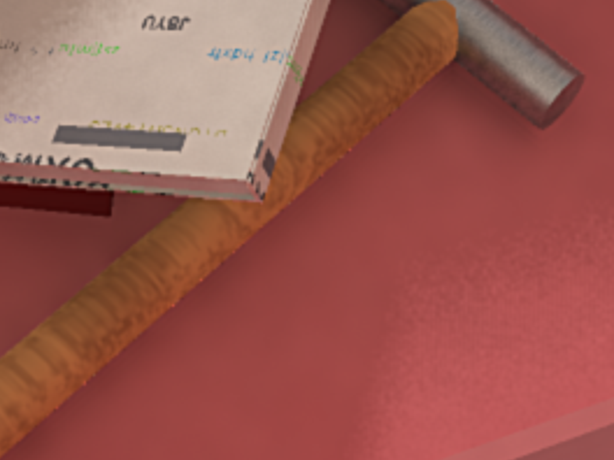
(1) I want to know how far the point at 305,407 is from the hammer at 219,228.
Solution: Roughly 0.069 meters.
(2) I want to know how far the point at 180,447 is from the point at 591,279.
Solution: Roughly 0.166 meters.
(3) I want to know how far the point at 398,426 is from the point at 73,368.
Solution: Roughly 0.114 meters.
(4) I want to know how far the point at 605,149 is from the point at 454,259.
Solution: Roughly 0.080 meters.
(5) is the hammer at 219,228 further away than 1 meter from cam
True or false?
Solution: False.
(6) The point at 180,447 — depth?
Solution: Roughly 0.638 meters.
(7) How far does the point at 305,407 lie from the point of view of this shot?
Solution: Roughly 0.649 meters.
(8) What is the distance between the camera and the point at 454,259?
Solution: Roughly 0.683 meters.
